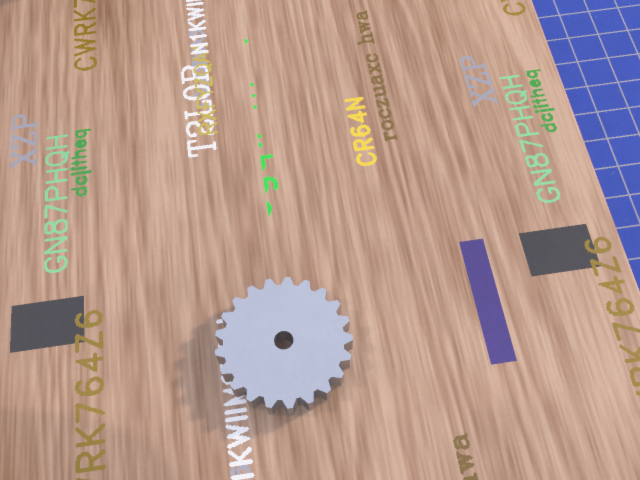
(1) How much jaw opening does the gear located at 291,365 require (cm)? Number only.
Solution: 5.1
(2) Give me the depth of the gear located at 291,365. Give it in cm. Number only.
Solution: 28.8
